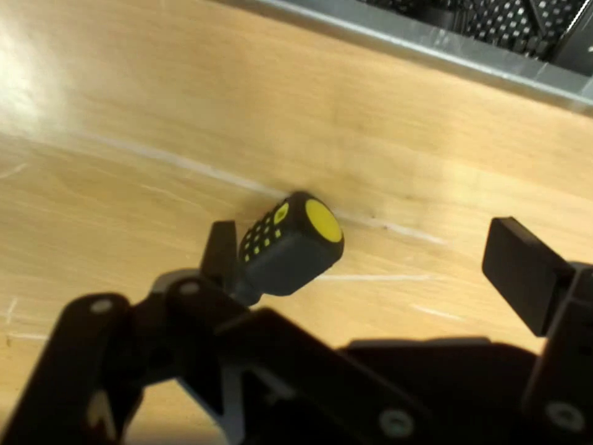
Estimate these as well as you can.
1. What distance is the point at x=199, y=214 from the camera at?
approx. 20cm
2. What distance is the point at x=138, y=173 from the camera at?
approx. 19cm
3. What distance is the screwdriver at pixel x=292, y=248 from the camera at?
approx. 17cm
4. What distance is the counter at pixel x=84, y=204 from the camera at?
approx. 20cm
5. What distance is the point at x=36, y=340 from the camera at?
approx. 27cm
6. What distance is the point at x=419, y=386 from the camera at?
approx. 8cm
